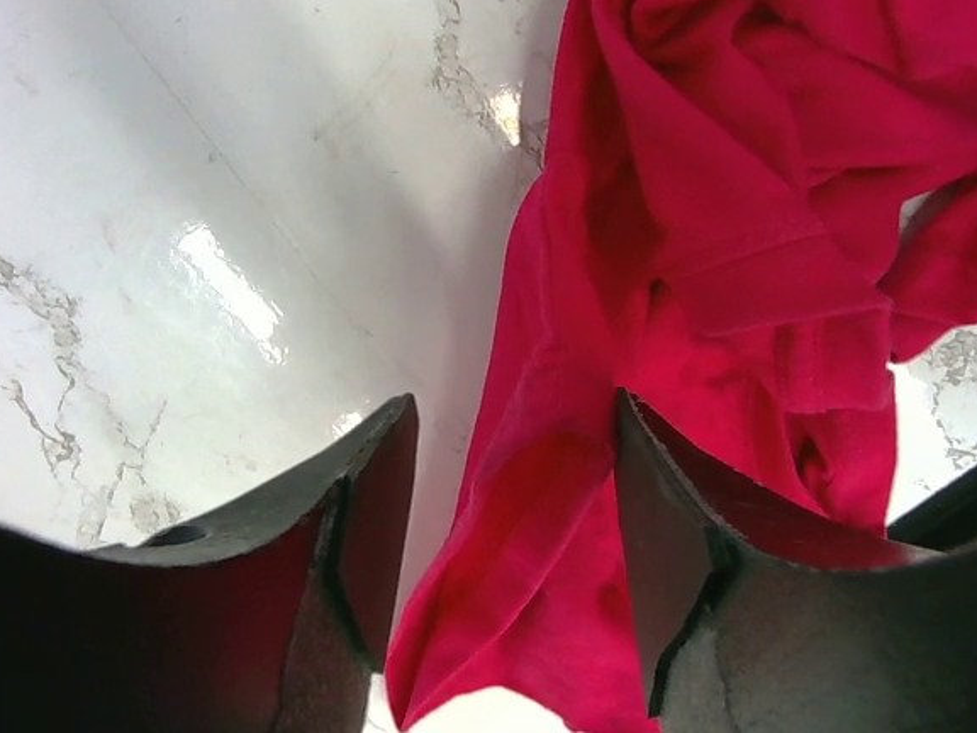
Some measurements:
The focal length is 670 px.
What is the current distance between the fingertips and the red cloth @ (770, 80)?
Around 93 millimeters to the red cloth.
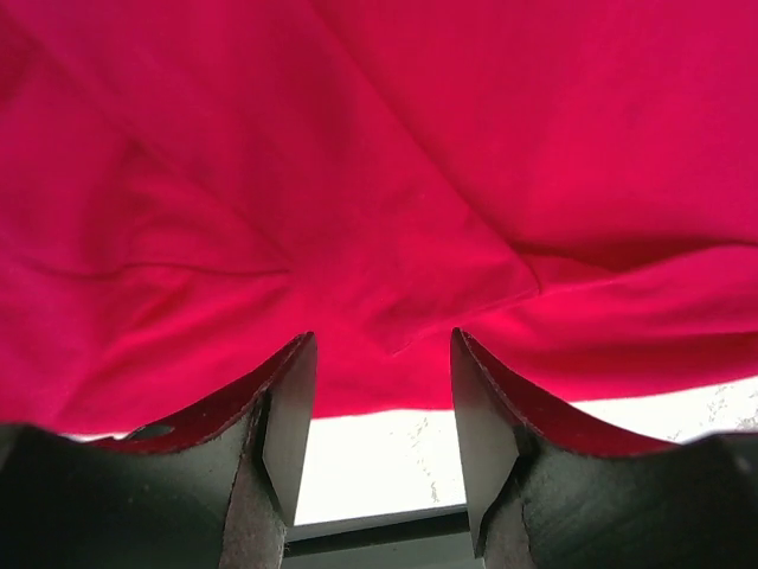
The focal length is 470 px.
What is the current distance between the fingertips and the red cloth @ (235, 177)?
Around 74 millimeters to the red cloth.
